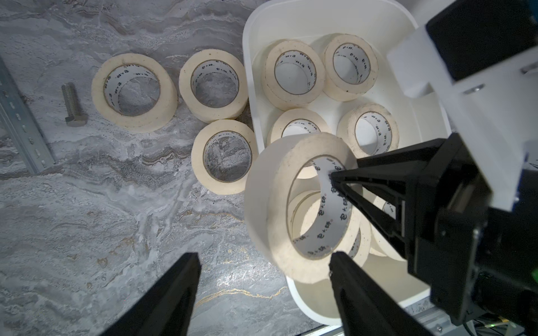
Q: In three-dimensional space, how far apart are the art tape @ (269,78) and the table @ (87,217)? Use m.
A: 0.361
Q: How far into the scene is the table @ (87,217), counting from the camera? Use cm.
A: 29.4
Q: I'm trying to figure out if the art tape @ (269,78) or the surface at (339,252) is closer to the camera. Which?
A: surface at (339,252)
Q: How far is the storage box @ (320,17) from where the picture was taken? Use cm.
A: 34.2
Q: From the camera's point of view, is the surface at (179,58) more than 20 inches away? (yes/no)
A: No.
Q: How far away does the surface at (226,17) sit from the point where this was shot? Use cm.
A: 37.1
